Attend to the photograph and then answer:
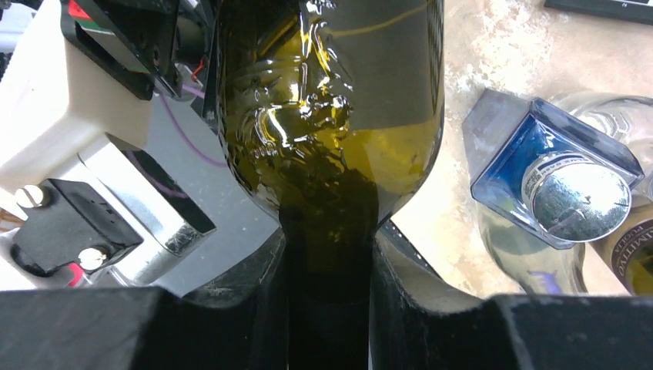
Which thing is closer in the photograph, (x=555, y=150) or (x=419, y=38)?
(x=419, y=38)

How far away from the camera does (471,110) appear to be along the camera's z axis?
409mm

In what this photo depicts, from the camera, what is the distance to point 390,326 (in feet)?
0.259

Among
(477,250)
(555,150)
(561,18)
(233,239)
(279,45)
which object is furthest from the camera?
(233,239)

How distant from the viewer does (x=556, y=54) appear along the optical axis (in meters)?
0.370

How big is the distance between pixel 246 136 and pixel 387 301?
0.200ft

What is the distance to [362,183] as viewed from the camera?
0.099 metres

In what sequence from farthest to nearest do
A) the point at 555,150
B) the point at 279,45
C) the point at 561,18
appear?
the point at 561,18
the point at 555,150
the point at 279,45

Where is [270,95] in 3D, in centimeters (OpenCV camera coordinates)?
(-1.8, -2.7, 9.5)

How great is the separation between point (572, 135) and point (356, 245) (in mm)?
124

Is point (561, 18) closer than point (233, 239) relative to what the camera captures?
Yes

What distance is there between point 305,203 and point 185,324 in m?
0.064

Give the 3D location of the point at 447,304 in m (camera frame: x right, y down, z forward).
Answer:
(0.022, 0.022, 0.063)

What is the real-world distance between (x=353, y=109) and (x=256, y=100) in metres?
0.028

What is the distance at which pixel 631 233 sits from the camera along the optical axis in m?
0.267

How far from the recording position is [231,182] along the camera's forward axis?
1.835 feet

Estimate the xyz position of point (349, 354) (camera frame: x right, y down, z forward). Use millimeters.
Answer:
(6, 55, 112)

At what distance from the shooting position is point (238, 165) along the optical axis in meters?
0.107

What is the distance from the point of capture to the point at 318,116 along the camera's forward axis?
92 millimetres

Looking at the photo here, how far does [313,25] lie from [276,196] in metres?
0.050

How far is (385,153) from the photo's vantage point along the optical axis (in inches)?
3.86

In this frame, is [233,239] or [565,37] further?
[233,239]

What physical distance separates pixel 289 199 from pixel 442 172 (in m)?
0.384
